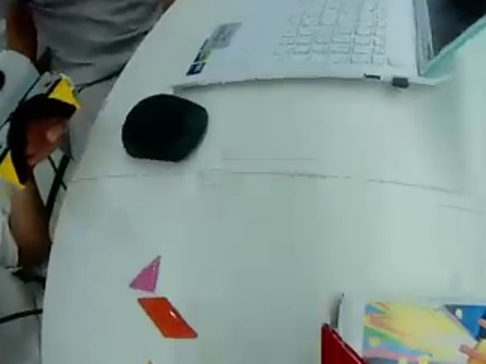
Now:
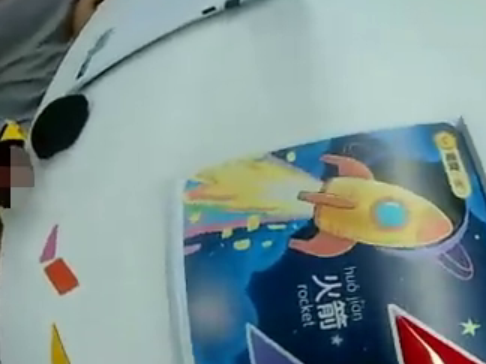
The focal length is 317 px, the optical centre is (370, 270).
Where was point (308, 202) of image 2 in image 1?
[465, 354]
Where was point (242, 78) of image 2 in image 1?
[407, 190]
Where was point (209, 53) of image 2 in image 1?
[369, 133]
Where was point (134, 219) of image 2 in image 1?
[283, 303]
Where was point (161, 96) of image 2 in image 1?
[313, 164]
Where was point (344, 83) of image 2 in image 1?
out of view
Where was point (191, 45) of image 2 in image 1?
[345, 108]
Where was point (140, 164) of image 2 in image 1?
[290, 242]
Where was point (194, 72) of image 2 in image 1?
[353, 152]
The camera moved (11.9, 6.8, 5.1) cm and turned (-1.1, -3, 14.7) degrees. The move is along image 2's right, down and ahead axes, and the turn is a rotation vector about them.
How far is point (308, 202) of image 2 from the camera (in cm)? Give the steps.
Same point in image 1: (465, 354)
Lens distortion: too large to triangulate
Estimated depth ≈ 15.2 cm
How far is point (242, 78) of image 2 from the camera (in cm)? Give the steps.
Same point in image 1: (407, 190)
Lens distortion: too large to triangulate
Estimated depth ≈ 18.9 cm
